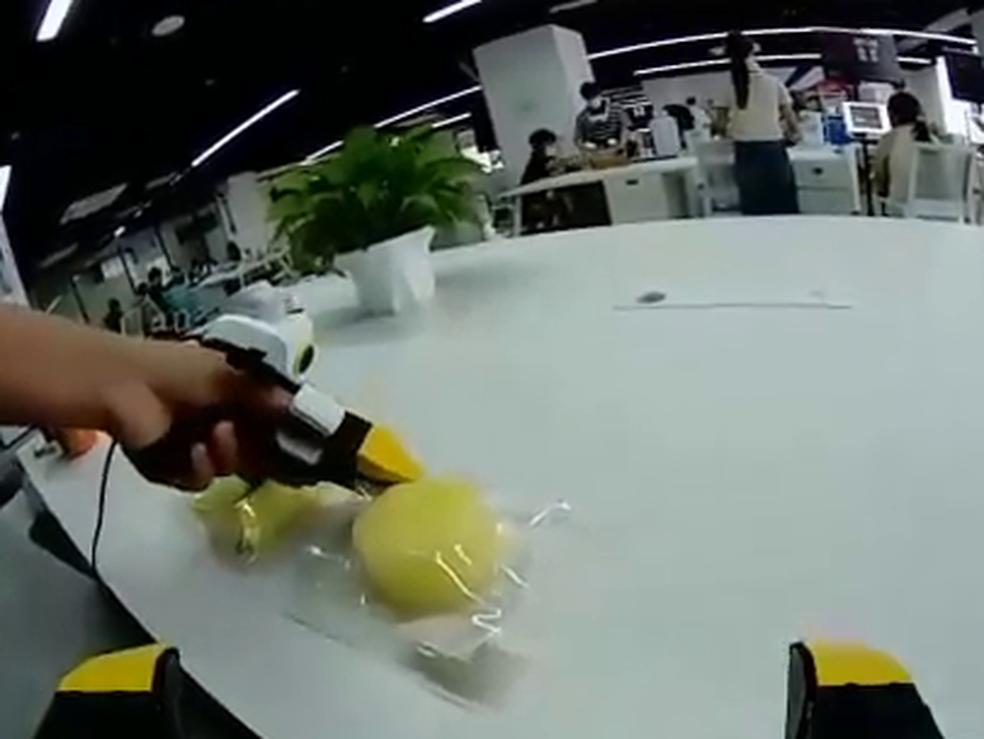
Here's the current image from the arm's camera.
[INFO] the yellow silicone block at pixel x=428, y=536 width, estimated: 7.7 cm.
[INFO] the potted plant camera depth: 75.8 cm.
